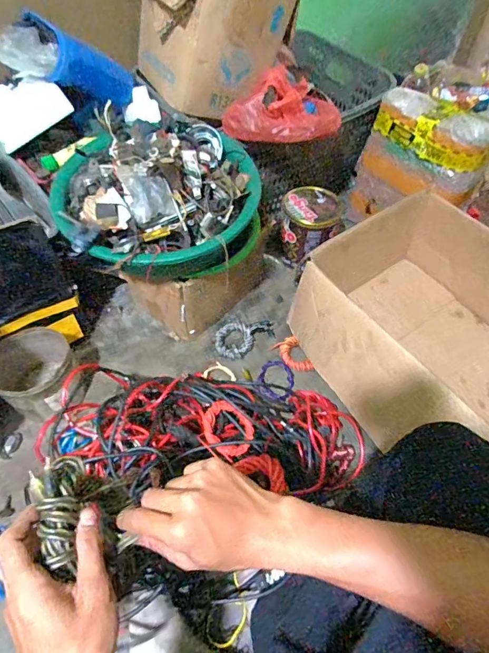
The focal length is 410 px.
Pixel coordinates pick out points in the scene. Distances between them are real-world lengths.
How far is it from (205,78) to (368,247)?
529 mm

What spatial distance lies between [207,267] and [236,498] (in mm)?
466

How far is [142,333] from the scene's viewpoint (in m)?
0.95

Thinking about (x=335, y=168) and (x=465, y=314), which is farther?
(x=335, y=168)

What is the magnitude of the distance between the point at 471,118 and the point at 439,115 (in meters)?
0.08

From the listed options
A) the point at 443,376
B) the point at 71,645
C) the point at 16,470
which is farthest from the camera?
the point at 443,376

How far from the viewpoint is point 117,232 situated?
640 millimetres

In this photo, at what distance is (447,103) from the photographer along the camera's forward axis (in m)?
0.97

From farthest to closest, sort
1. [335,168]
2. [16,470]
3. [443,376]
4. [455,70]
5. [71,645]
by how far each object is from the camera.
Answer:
[455,70] → [335,168] → [443,376] → [16,470] → [71,645]

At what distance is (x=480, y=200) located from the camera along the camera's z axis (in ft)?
3.71

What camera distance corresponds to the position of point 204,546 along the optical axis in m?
0.31

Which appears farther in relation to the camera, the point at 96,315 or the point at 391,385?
the point at 96,315

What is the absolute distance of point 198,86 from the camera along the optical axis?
32.93 inches

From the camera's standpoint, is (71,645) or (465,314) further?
(465,314)

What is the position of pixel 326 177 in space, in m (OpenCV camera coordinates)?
(0.215, -0.391, 1.084)

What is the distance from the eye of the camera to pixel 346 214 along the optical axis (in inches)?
44.62

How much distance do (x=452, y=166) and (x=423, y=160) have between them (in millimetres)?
65

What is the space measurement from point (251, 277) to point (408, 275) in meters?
0.38

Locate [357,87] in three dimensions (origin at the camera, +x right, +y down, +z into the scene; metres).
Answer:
(0.308, -0.651, 1.123)

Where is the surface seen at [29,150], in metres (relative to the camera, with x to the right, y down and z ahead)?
(-0.412, -0.338, 0.790)

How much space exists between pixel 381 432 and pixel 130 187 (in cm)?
58.0

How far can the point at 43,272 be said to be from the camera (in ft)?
2.57

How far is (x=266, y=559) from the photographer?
1.053 ft
